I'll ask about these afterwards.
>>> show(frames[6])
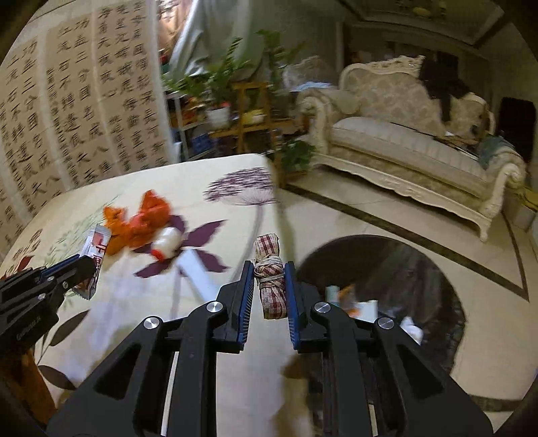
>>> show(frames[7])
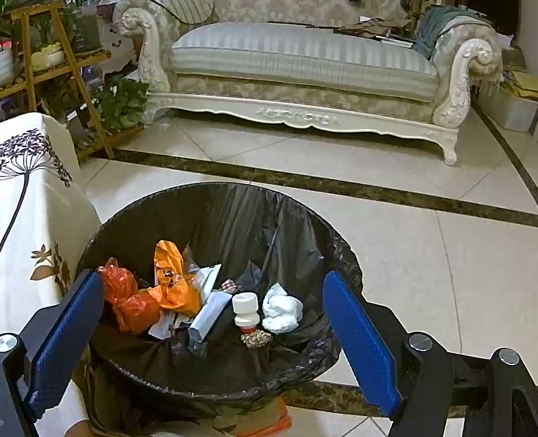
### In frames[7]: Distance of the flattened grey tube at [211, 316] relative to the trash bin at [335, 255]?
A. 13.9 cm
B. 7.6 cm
A

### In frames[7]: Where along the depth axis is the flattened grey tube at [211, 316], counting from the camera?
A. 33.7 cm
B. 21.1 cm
A

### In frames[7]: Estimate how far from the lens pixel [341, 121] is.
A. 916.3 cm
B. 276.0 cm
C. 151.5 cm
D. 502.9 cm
C

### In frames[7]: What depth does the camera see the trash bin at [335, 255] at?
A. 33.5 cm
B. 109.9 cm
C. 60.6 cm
A

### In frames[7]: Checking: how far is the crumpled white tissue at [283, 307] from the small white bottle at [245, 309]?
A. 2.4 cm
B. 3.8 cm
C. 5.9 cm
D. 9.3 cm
B

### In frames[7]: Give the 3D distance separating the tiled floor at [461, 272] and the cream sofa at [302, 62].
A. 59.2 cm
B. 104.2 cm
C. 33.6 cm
B

